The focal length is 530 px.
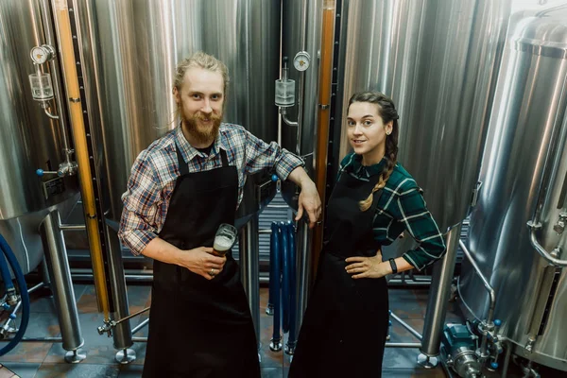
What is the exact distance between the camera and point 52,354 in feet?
9.64

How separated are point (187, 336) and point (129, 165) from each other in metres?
0.71

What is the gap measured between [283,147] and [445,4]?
90 cm

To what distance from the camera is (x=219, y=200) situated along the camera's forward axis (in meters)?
1.85

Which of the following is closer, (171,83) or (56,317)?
(171,83)

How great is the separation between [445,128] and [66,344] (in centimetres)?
223

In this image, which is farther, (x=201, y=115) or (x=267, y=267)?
(x=267, y=267)

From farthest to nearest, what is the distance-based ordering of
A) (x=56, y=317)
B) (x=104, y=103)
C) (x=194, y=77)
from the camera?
(x=56, y=317)
(x=104, y=103)
(x=194, y=77)

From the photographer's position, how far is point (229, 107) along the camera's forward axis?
2.11m

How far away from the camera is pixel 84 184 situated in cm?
219

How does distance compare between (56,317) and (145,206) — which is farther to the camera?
(56,317)

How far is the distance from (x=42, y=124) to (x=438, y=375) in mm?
2327

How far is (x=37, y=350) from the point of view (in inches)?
117

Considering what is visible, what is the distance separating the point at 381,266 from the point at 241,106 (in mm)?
838

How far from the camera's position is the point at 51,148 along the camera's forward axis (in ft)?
7.79

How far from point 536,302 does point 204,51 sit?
1860mm

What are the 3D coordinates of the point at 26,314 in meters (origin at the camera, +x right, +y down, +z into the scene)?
(-1.22, 0.59, 2.52)

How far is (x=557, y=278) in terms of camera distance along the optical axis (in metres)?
2.37

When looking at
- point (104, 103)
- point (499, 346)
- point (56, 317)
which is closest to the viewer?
point (104, 103)

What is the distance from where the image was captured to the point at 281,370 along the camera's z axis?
285 cm

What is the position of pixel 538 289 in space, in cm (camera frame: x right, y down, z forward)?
(117, 46, 244)

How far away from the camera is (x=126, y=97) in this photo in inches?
78.4

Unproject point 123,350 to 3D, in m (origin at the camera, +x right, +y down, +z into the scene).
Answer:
(-0.86, 0.87, 2.86)
